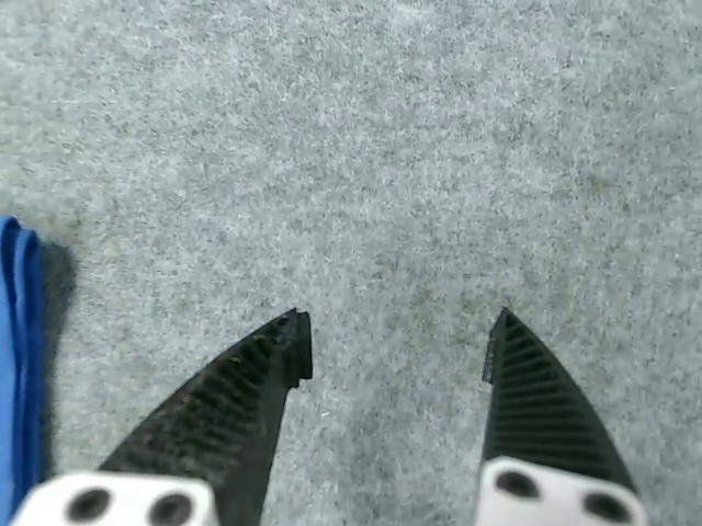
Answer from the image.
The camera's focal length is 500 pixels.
<question>At what distance from the camera does the spot at (548, 464) appear?
A. 6.2 in
B. 3.2 in</question>
<answer>B</answer>
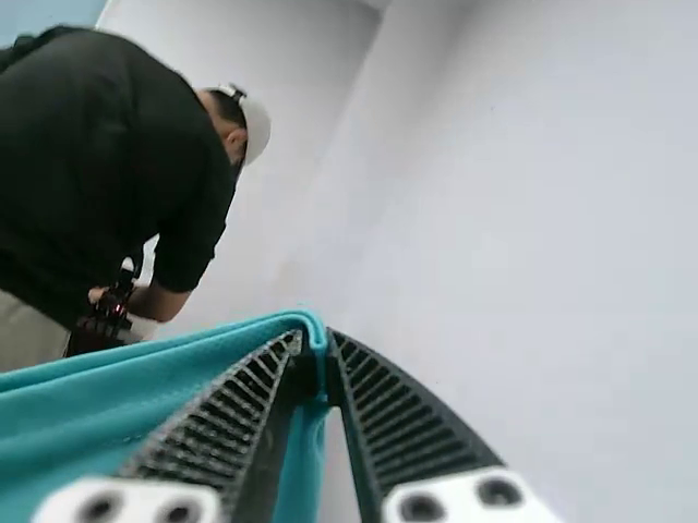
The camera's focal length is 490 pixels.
<question>At what distance from the camera does the spot at (473, 309) appear?
A. 31.3 in
B. 16.2 in</question>
<answer>A</answer>
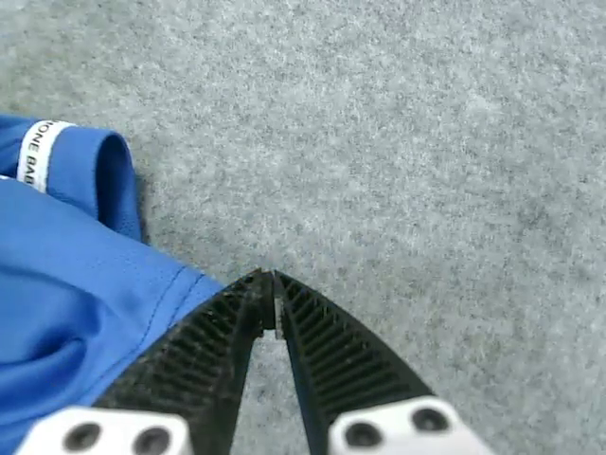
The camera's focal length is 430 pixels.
<question>At what distance from the camera does the spot at (153, 377) appear?
A. 1.8 in
B. 5.1 in
C. 3.6 in
D. 2.5 in</question>
<answer>C</answer>
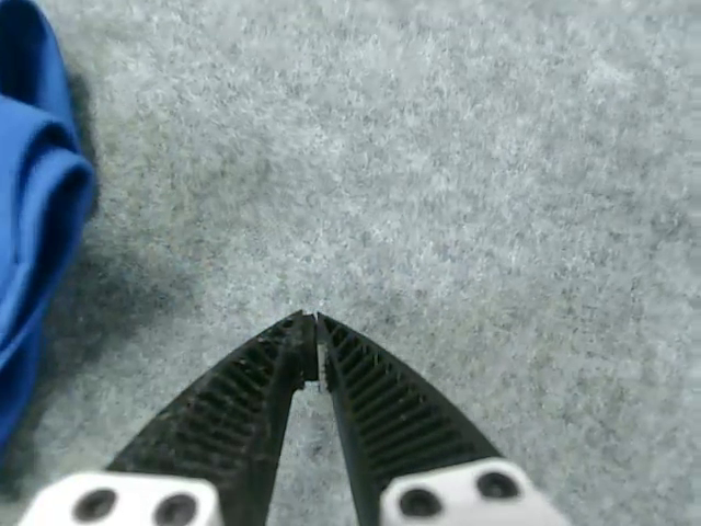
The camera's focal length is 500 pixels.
<question>At what distance from the camera does the spot at (436, 288) appear?
A. 6.1 in
B. 13.0 in</question>
<answer>A</answer>
